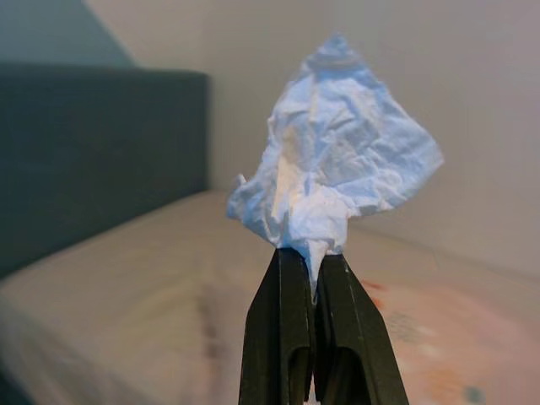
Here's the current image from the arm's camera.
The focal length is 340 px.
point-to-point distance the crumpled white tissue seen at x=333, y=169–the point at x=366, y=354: 6.7 cm.
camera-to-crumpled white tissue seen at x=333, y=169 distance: 11.9 cm.
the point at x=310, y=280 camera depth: 8.2 cm.
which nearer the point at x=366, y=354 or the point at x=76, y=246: The point at x=366, y=354.
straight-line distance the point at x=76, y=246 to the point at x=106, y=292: 17.2 cm.
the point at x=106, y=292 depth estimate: 74.0 cm.
